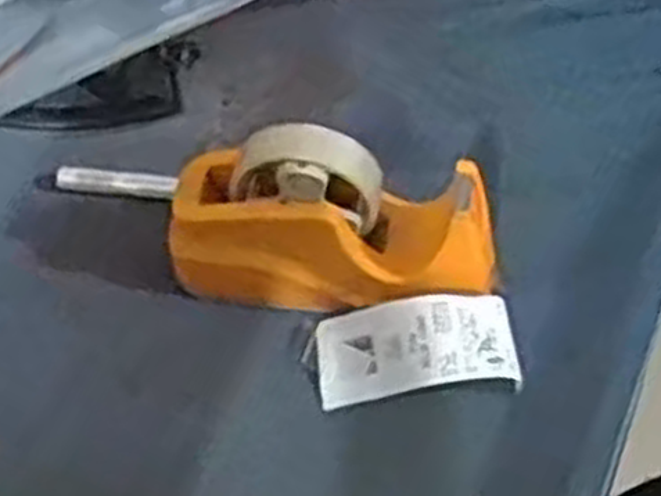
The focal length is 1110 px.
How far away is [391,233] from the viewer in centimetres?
70.4

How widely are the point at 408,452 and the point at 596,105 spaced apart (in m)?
0.304

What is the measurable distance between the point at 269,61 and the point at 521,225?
0.233m

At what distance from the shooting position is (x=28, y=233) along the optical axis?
78.3 cm

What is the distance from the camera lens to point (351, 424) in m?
0.653

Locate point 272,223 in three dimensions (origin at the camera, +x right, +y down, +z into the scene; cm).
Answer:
(-3.4, -1.4, 65.8)

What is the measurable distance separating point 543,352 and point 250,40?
1.091 ft

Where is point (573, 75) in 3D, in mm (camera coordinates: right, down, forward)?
(177, -126, 797)

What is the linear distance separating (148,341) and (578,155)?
1.041 ft

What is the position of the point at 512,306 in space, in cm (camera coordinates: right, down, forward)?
(11.3, 3.7, 68.2)

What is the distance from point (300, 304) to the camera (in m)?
0.711

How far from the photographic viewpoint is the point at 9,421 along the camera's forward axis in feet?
2.206

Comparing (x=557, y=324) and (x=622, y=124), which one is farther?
(x=622, y=124)

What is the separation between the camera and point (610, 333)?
0.683 meters

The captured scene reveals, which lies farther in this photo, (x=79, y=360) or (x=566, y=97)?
(x=566, y=97)

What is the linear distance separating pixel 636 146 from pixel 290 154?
273 millimetres

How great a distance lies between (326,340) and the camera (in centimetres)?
68.6

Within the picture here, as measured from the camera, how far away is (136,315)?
0.718 m

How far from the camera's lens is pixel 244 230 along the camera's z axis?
2.187 feet

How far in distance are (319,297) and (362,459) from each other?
0.115 metres
